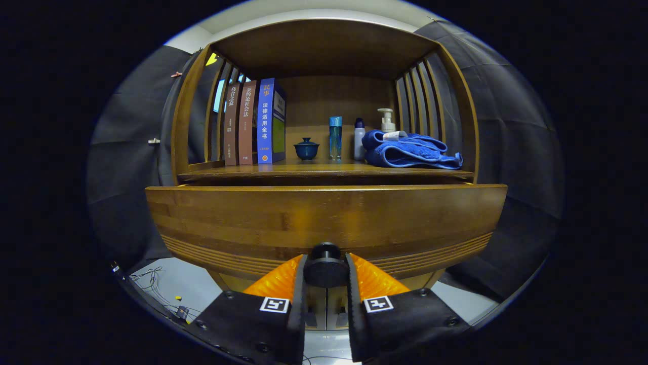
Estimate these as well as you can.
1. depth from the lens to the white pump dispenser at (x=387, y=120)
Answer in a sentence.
The z-distance from the camera to the white pump dispenser at (x=387, y=120) is 436 mm.
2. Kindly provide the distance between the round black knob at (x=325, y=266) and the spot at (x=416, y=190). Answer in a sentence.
As the crow flies, the round black knob at (x=325, y=266) to the spot at (x=416, y=190) is 114 mm.
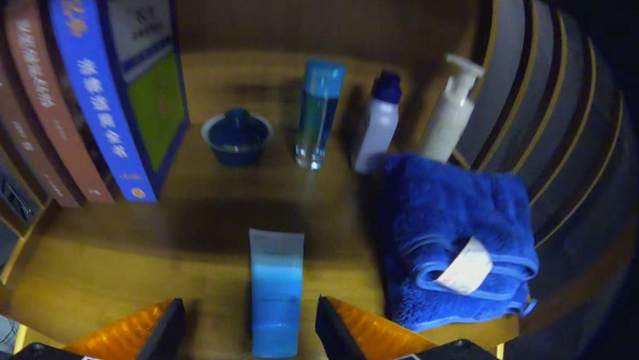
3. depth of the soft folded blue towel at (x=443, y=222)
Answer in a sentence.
The z-distance from the camera to the soft folded blue towel at (x=443, y=222) is 189 mm.
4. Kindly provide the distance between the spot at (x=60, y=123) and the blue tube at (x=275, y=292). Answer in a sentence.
As the crow flies, the spot at (x=60, y=123) to the blue tube at (x=275, y=292) is 238 mm.
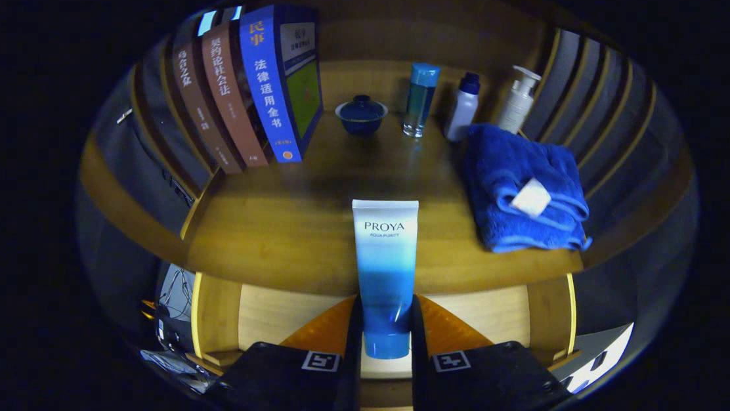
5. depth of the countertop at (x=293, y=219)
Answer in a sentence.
The z-distance from the camera to the countertop at (x=293, y=219) is 237 mm.
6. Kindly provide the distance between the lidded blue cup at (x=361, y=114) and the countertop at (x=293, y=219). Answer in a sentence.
As the crow flies, the lidded blue cup at (x=361, y=114) to the countertop at (x=293, y=219) is 191 mm.
